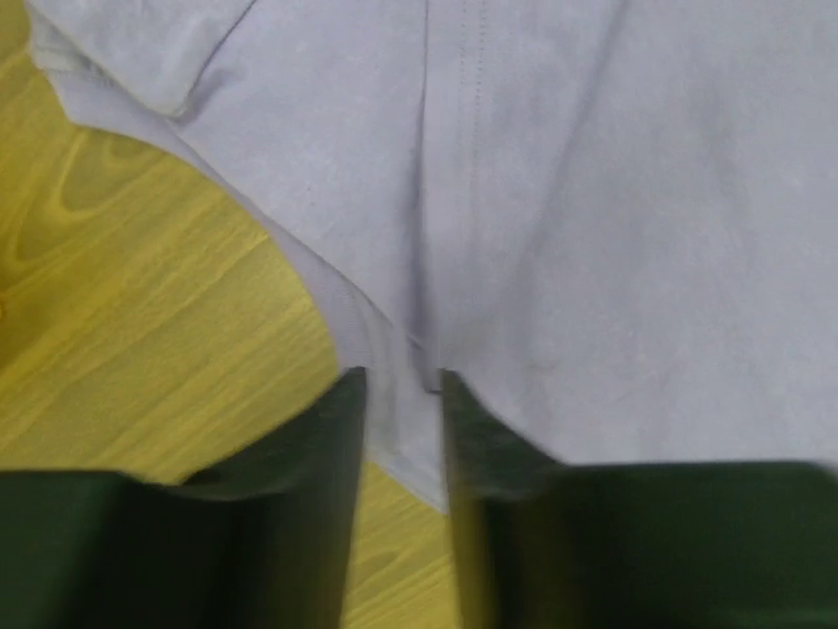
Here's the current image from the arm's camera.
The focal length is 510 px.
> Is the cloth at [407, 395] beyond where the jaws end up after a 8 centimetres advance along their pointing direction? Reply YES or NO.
NO.
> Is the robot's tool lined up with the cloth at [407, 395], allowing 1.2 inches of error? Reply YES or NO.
NO.
